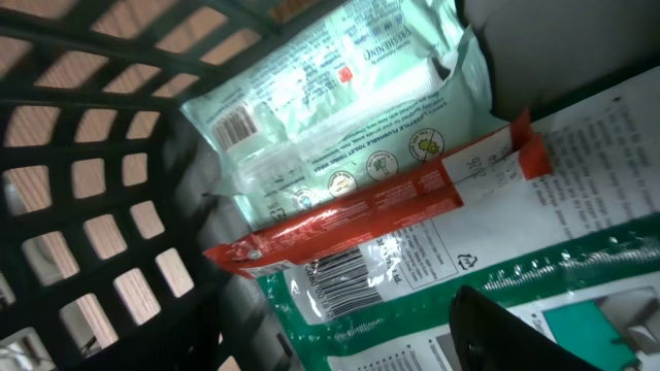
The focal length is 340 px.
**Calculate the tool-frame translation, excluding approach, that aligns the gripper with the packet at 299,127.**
Left by 0.5 in and up by 1.3 in

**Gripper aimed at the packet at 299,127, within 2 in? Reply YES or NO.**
YES

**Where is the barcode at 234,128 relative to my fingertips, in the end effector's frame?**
Left by 1.7 in, up by 1.2 in and forward by 2.9 in

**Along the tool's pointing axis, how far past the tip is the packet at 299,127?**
2.6 in

